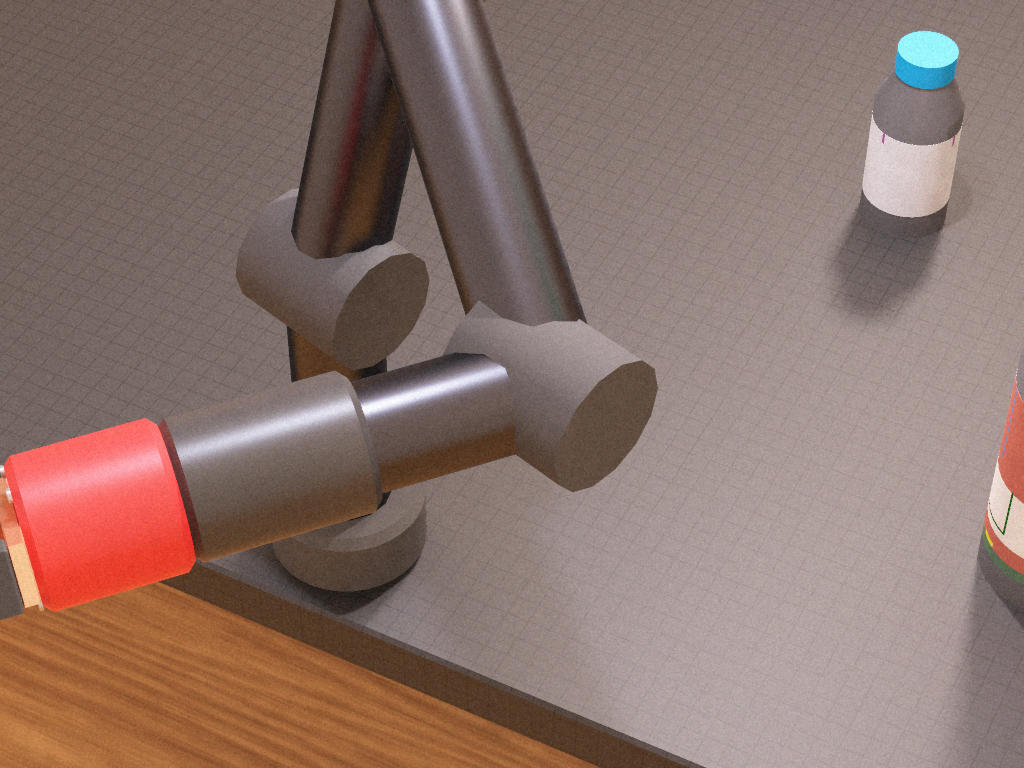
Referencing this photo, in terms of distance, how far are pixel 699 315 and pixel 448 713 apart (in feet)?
2.183

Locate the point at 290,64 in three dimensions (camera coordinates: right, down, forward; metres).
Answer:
(-0.125, -0.180, 1.341)

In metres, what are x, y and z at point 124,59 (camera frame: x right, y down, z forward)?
(-0.219, -0.183, 1.344)

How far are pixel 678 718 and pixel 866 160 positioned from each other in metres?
0.352

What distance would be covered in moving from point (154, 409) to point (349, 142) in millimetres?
273

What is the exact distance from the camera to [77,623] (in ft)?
6.047

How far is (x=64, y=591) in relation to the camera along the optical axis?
2.636 feet

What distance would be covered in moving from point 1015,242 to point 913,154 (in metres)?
0.082

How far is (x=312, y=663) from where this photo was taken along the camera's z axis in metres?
1.816

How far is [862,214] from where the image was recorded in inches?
49.20

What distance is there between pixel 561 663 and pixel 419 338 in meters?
0.215

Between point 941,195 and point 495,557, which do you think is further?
point 941,195

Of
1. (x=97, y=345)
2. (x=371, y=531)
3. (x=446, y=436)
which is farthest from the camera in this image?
(x=97, y=345)

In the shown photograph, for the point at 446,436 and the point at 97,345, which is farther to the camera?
the point at 97,345

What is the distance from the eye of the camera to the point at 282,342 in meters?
1.182

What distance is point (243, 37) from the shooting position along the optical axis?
4.459 feet

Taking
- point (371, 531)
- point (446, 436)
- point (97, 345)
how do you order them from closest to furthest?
1. point (446, 436)
2. point (371, 531)
3. point (97, 345)

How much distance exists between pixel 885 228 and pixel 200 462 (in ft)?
1.757

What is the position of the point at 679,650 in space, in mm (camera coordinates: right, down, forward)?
(74, 117, 1046)

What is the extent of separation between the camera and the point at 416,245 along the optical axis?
1234 millimetres

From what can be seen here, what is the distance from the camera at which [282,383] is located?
1162 millimetres

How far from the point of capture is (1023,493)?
1.021 meters
